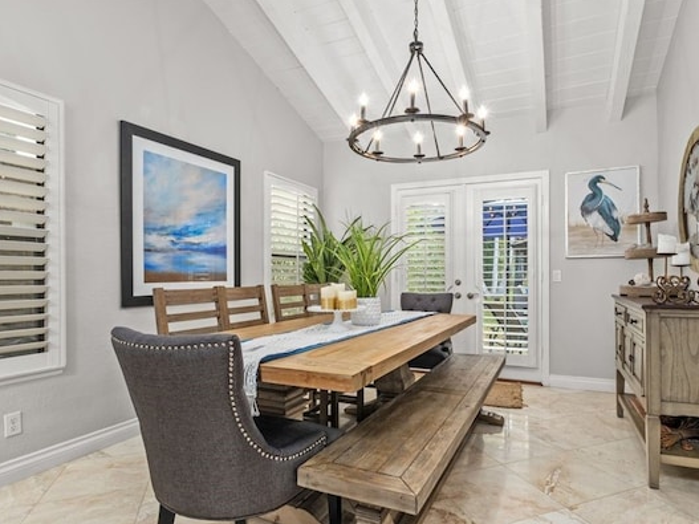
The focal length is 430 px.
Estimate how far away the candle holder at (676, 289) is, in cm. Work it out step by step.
Opposite edges: (651, 296), (695, 296)
Physical size ≈ 22.6 cm
Size in the image = 695 - 651 = 44 px
Depth = focal length * physical size / size in the image = 430 * 22.6 / 44 = 220.9 cm
